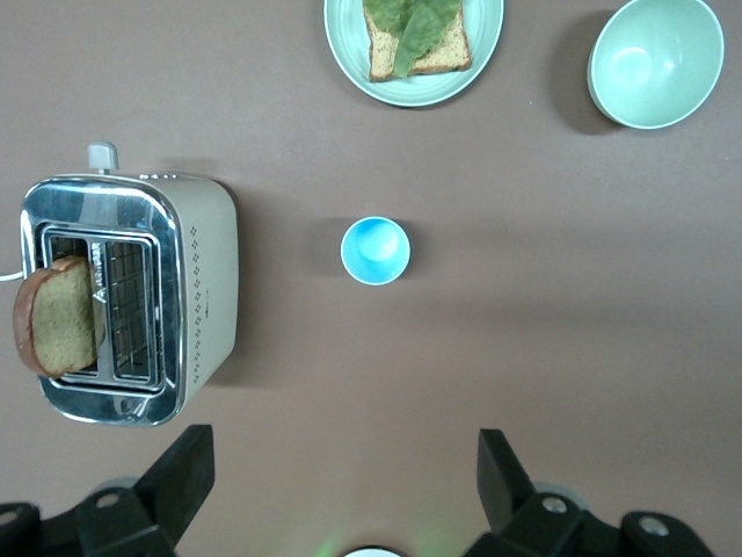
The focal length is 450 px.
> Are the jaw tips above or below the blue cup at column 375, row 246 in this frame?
The jaw tips appear below the blue cup at column 375, row 246 in the frame.
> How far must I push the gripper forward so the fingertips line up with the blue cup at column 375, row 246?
0.415m or so.
